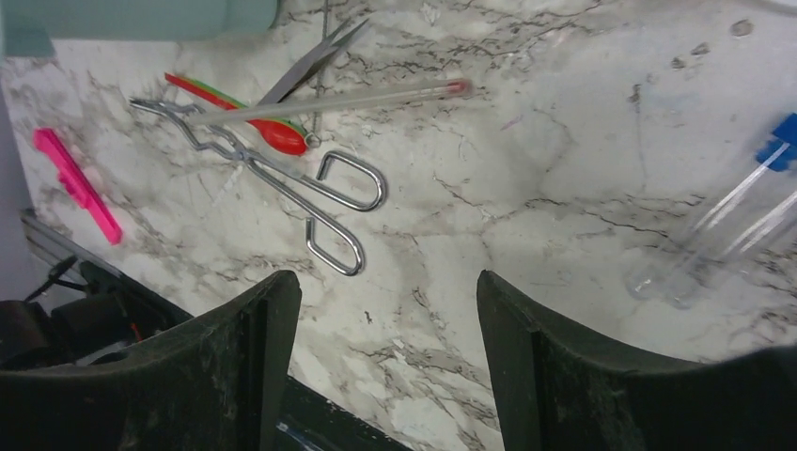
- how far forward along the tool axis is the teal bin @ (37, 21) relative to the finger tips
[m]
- The approach-axis offset between the TCP and the teal bin @ (37, 21) is 0.062 m.
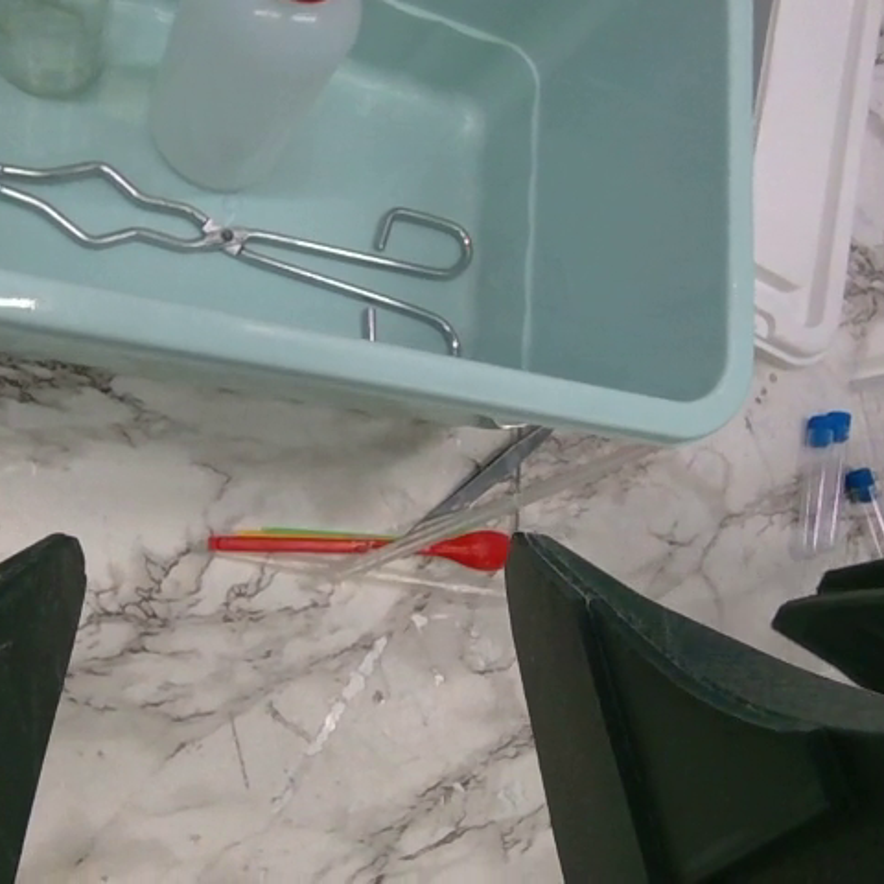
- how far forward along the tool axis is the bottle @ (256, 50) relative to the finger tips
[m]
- The approach-axis offset between the TCP and the bottle @ (256, 50) is 0.184 m.
